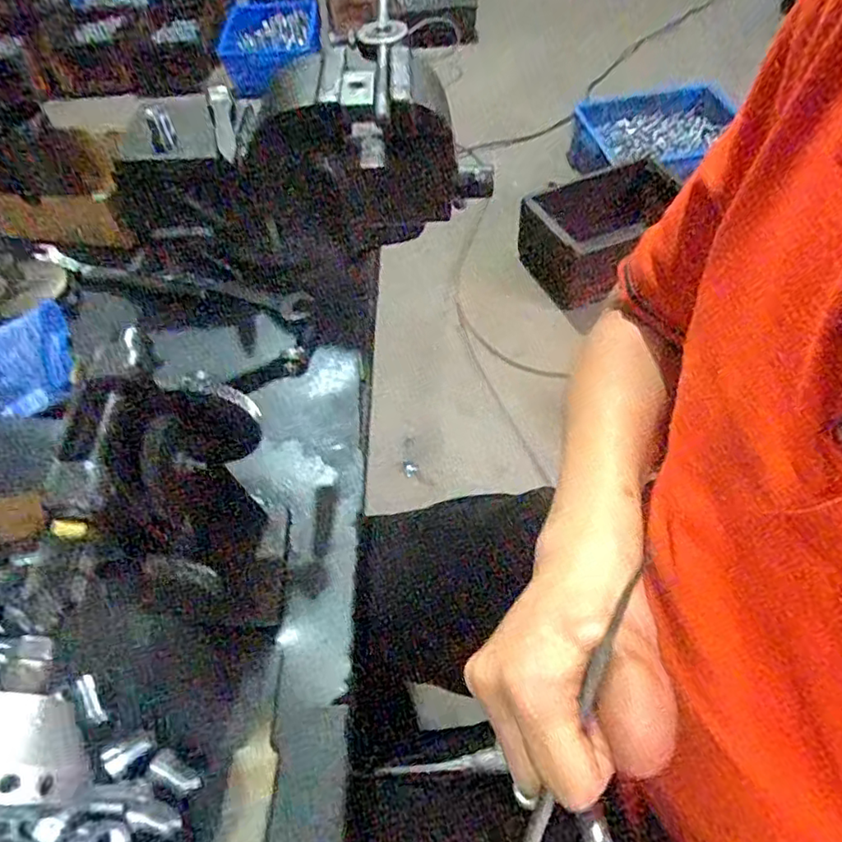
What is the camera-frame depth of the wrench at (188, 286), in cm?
55.7
